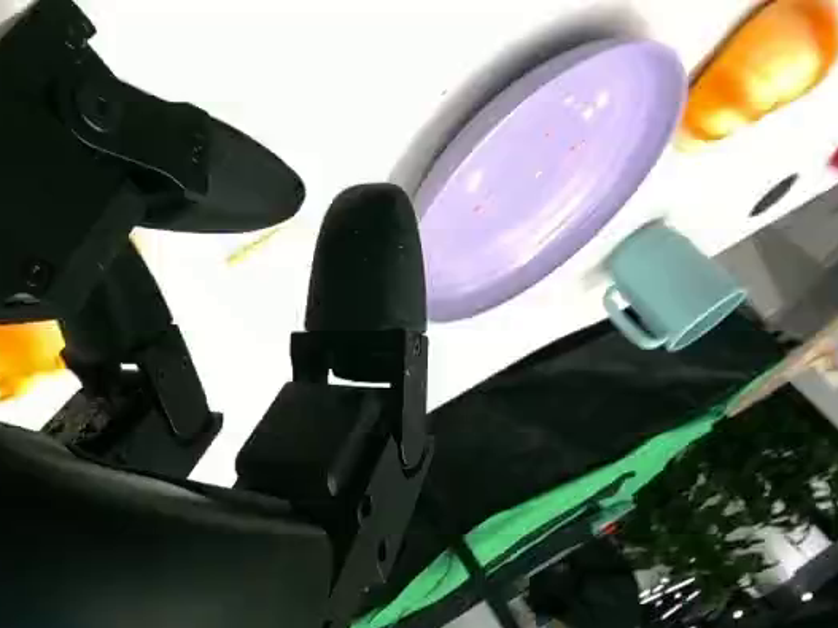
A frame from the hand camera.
Is it the teal mug near [663, 286] or the lilac plate near [552, 159] that's farther from the camera?

The teal mug.

Can you estimate how wide the teal mug near [663, 286] actually is?

Around 11.6 cm.

